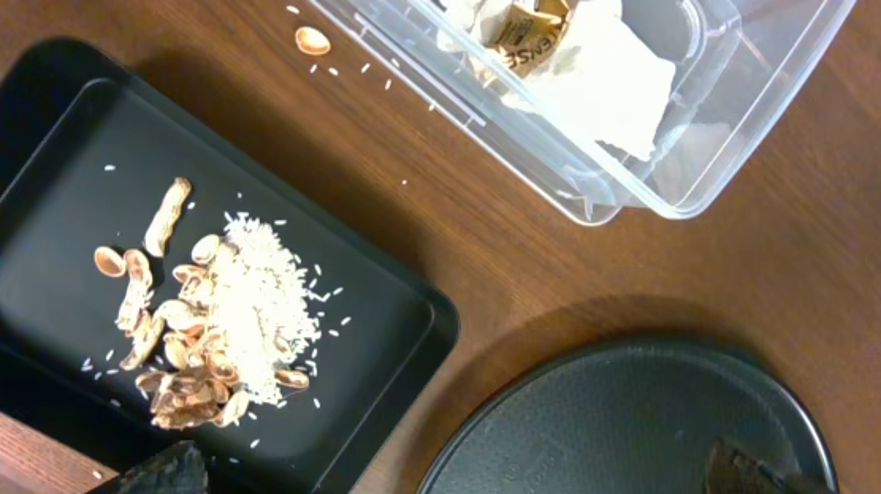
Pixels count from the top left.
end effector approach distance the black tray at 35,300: 194 millimeters
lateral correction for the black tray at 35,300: left
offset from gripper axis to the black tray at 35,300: left by 250 millimeters and down by 67 millimeters
